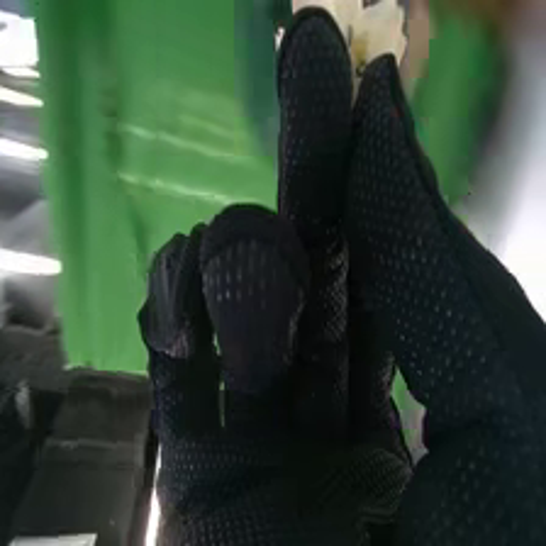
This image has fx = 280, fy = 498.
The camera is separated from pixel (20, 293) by 268.7cm.
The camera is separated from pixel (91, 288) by 120.4cm.
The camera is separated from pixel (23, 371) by 228.8cm.
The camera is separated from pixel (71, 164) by 105.5cm.
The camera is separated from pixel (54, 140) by 101.6cm.
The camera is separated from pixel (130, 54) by 103.0cm.
